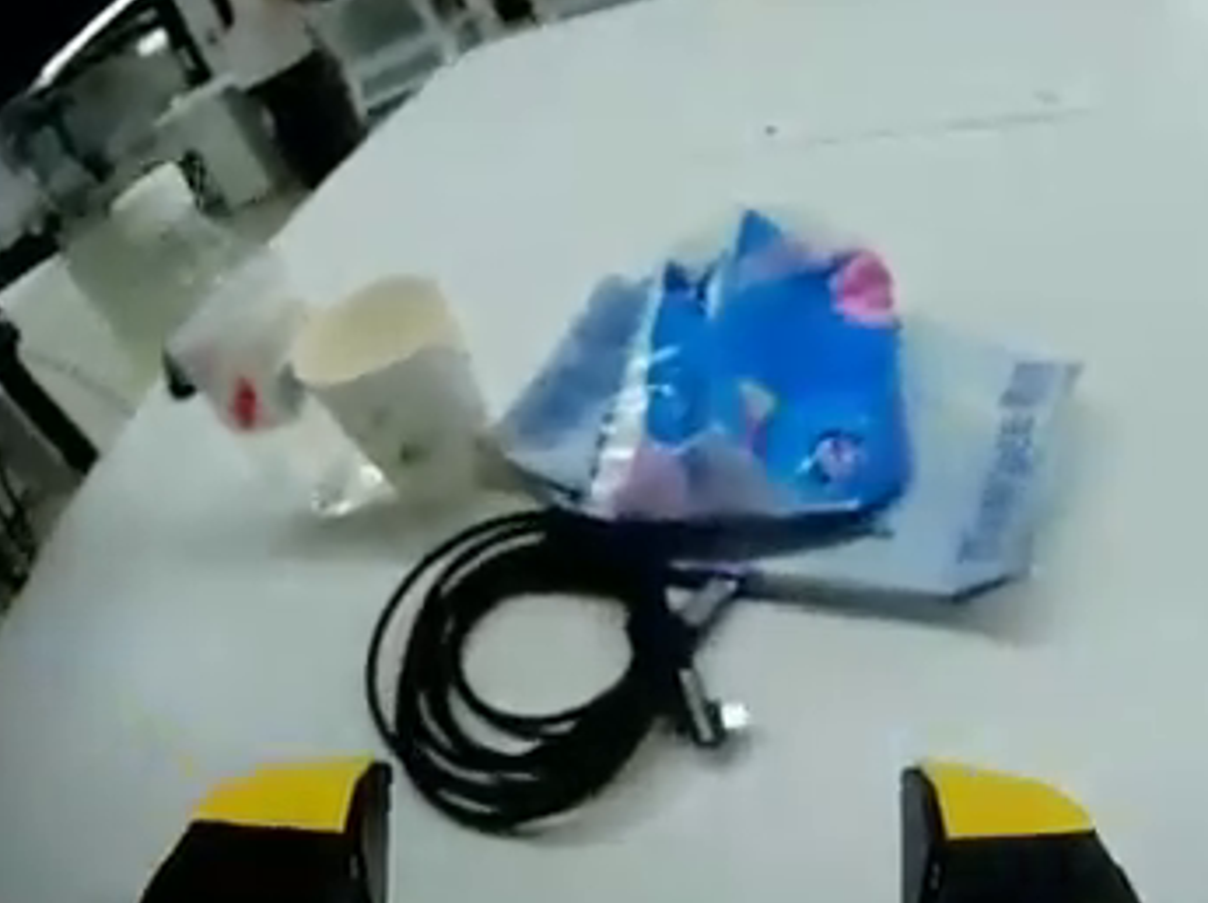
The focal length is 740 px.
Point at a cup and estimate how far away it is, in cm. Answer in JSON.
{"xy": [376, 358], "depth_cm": 27.6}
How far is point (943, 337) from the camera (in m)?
0.27
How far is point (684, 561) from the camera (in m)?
0.24
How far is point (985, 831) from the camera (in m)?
0.08
